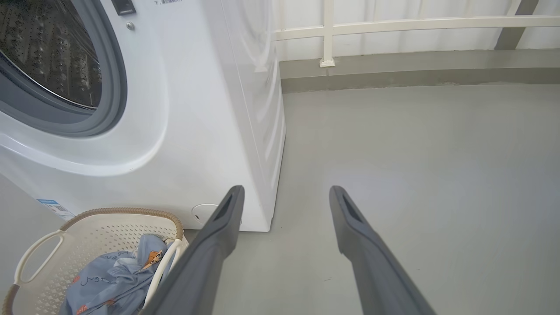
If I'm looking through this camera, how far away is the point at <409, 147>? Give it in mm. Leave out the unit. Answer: 647
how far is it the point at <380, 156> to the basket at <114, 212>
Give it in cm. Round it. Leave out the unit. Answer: 68
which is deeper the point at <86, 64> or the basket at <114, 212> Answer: point at <86, 64>
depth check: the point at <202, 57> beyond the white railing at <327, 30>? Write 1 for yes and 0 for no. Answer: 0
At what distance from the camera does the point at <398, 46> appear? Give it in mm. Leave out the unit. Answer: 1030
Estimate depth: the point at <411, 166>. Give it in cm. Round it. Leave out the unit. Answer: 59
